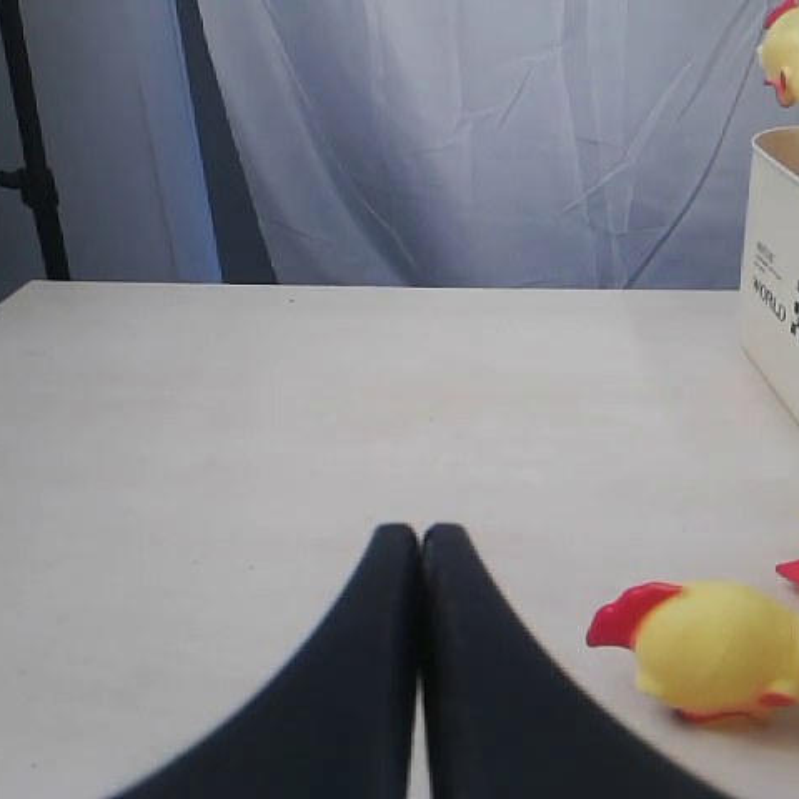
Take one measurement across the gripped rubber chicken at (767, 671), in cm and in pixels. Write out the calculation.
True size ≈ 4.5 cm
Opposite edges: (767, 596), (767, 718)
Size in the image = 718 - 596 = 122 px
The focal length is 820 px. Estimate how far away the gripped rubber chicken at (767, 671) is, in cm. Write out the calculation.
Depth = focal length · true size / size in the image = 820 · 4.5 / 122 = 30.2 cm
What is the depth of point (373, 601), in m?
0.09
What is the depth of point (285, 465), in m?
0.48
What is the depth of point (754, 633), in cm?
29.3
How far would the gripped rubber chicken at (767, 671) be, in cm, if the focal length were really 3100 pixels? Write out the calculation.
Depth = focal length · true size / size in the image = 3100 · 4.5 / 122 = 114.3 cm
